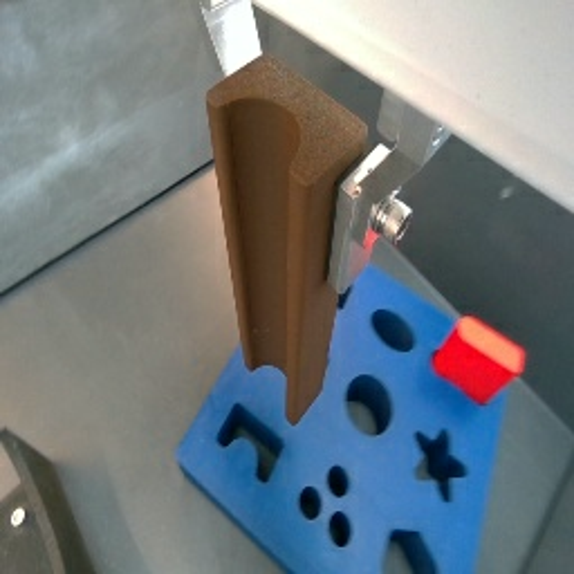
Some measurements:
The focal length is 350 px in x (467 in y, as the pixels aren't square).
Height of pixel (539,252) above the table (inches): 3.7
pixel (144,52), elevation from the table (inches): 3.7
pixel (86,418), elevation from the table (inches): 0.0
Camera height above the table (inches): 13.6
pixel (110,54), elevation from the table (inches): 4.0
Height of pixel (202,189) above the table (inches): 0.0
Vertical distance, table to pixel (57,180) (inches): 1.9
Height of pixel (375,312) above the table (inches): 1.8
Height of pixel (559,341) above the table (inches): 2.0
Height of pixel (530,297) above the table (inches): 2.4
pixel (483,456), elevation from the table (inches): 2.0
